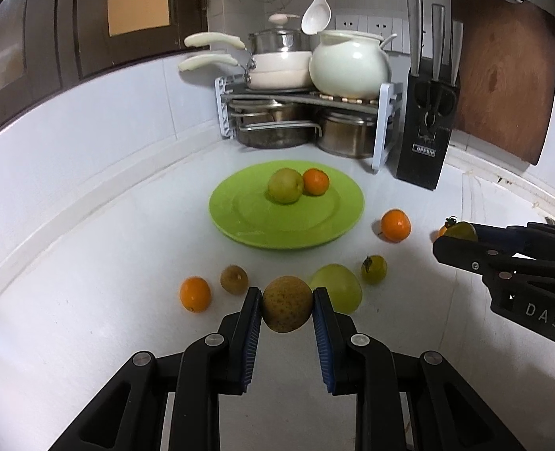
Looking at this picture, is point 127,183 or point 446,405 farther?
point 127,183

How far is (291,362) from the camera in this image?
7.18 inches

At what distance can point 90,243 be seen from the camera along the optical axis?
31.7 centimetres

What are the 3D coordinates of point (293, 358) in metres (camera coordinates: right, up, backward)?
(0.013, -0.112, -0.185)

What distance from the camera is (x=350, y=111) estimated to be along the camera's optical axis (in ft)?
1.398

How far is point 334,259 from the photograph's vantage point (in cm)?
27.2

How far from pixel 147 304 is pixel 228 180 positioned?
0.234 meters

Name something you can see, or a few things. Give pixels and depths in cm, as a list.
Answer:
- white counter (91, 280): 25.7 cm
- green plate (241, 216): 33.1 cm

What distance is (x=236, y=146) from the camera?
22.16 inches

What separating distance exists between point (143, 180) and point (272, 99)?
32.1 centimetres

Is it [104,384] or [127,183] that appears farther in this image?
[127,183]

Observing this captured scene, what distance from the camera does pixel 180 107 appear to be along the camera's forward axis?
48.7 centimetres

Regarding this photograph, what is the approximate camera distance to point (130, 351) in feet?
0.609

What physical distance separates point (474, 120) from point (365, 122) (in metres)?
0.261

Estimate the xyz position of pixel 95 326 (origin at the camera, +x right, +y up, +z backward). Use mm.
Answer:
(-211, -113, -204)

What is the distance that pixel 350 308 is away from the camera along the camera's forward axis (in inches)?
7.52

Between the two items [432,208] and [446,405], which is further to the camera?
[432,208]

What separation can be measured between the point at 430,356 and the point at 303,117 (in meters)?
0.517
